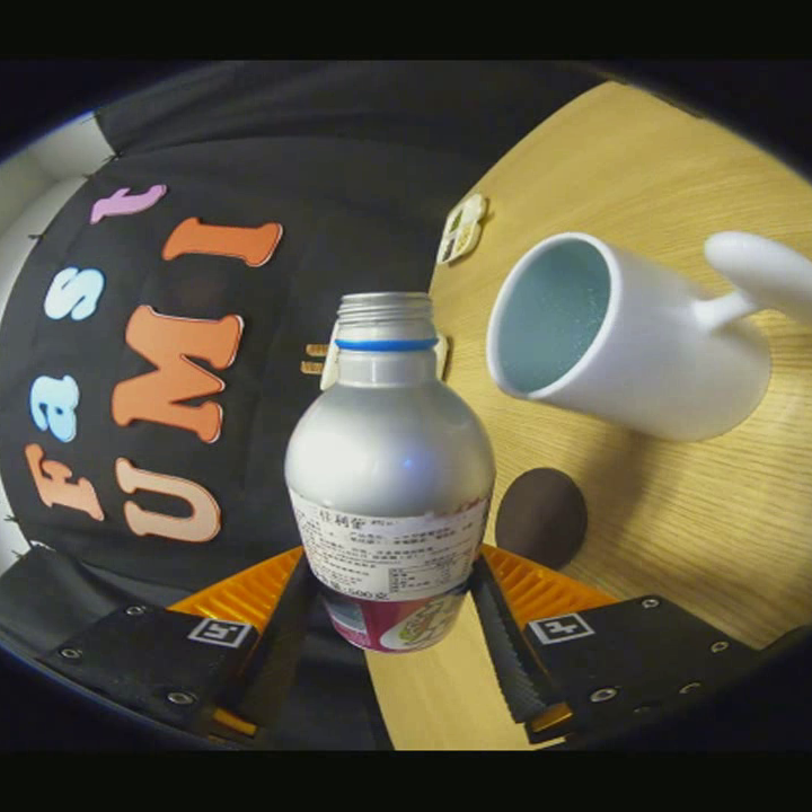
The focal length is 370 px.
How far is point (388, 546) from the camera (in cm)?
9.6
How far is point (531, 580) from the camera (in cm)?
10.4
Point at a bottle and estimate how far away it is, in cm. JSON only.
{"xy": [388, 473], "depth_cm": 9.0}
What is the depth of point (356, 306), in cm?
9.4
